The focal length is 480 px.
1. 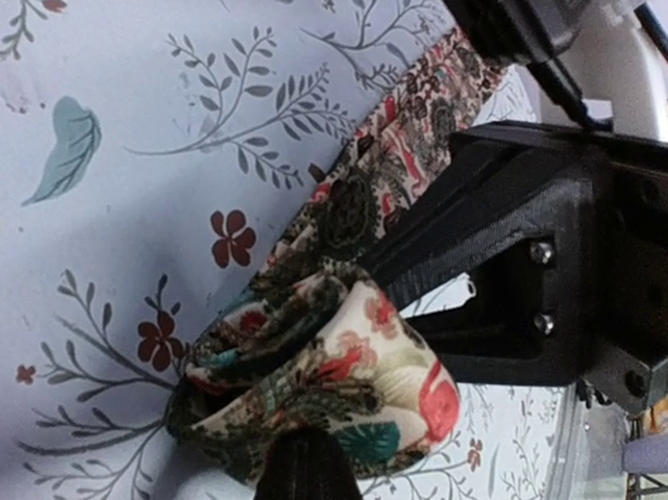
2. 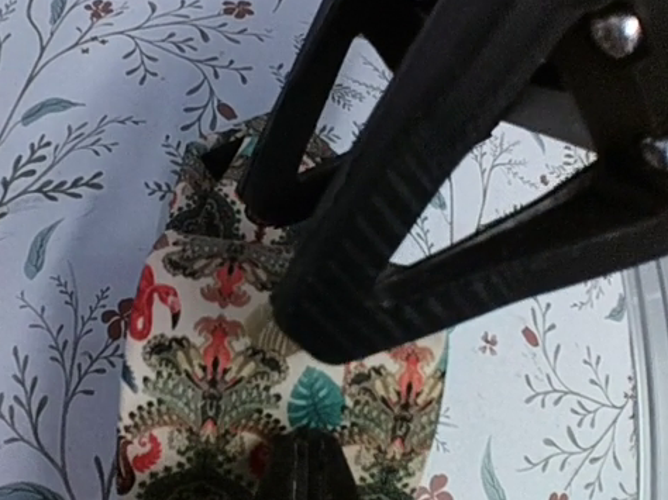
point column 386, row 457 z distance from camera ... 3.8 in
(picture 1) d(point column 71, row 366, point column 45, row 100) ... 2.3 in
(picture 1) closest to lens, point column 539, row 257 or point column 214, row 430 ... point column 214, row 430
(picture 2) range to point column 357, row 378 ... 3.7 in
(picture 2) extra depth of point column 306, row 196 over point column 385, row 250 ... 2.5 in
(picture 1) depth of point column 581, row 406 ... 17.0 in
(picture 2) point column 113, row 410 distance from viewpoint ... 5.2 in
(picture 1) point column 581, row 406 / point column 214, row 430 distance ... 18.0 in
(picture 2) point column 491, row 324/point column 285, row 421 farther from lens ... point column 491, row 324
